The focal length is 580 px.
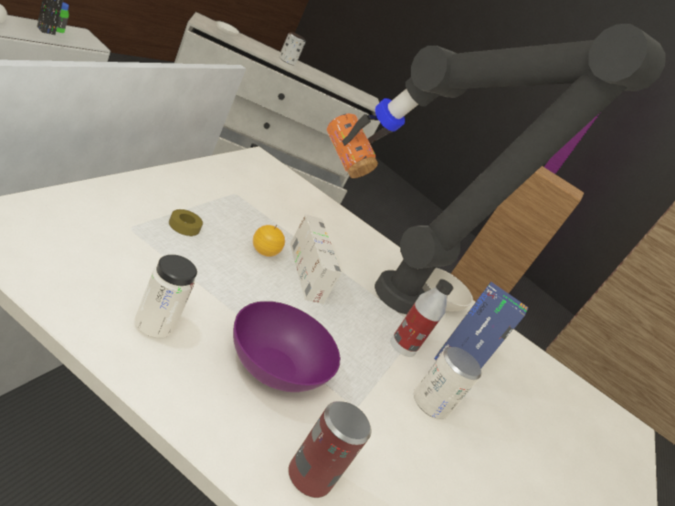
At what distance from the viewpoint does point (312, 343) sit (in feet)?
3.189

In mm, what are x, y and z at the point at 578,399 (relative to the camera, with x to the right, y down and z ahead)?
(533, 324, 1289)

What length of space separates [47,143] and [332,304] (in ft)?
2.128

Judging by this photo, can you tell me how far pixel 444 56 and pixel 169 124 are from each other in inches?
27.59

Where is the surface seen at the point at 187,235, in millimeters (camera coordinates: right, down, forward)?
(-284, -34, 1107)

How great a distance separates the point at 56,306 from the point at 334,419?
42.8cm

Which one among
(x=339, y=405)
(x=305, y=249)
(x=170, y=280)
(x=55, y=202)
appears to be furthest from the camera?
(x=305, y=249)

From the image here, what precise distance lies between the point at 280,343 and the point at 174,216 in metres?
0.335

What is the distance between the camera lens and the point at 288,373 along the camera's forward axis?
925 millimetres

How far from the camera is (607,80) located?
915 mm

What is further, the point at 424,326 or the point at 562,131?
the point at 424,326

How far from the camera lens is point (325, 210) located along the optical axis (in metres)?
1.474

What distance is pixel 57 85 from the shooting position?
109.0 cm

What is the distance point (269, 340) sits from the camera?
0.963 m

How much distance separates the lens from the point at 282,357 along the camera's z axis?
94.9cm

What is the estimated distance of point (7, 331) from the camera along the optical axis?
1.417 m

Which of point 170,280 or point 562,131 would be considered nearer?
point 170,280
